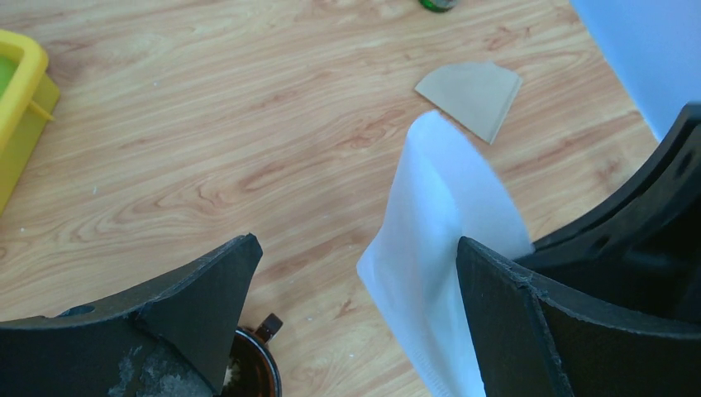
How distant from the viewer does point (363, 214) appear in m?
0.39

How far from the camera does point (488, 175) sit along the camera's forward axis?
0.14 meters

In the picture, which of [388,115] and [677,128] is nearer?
[677,128]

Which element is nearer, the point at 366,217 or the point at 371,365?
the point at 371,365

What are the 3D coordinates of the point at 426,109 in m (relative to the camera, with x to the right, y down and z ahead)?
(0.084, -0.113, 0.437)

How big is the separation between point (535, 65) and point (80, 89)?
1.804 feet

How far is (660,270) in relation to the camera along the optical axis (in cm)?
9.9

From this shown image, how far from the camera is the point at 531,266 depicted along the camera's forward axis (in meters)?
0.13

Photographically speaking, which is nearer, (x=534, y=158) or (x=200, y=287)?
(x=200, y=287)

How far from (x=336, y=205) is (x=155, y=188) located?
0.18 metres

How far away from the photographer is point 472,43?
0.48 meters

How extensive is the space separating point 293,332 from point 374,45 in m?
0.35

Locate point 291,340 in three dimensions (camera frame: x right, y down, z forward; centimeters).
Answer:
(-6.3, 13.2, 34.0)

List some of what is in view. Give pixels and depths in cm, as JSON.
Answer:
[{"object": "brown paper filter", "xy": [472, 94], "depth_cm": 45.3}]

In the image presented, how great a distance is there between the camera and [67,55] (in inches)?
14.32

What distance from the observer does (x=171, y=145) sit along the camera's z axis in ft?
1.19

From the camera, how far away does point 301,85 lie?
411 millimetres

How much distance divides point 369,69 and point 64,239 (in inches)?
14.17
